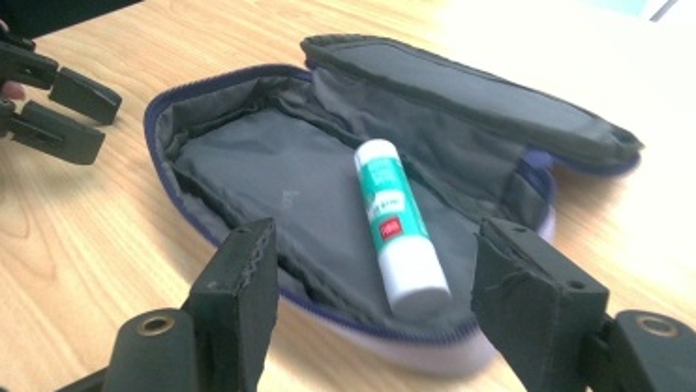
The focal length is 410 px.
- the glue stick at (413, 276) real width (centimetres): 2.4
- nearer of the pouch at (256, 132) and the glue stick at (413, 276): glue stick
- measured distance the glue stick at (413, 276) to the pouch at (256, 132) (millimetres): 153
